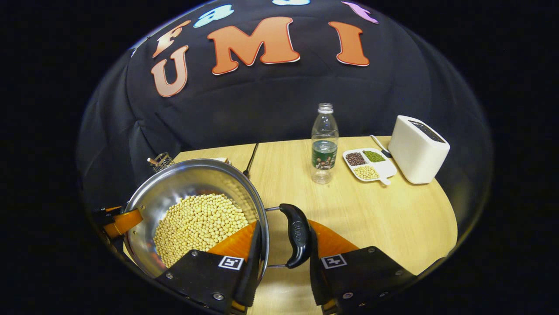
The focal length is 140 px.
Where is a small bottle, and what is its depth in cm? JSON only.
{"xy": [325, 134], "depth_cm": 27.7}
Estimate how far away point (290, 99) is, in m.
0.529
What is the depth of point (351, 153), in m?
0.435
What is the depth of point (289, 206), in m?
0.148
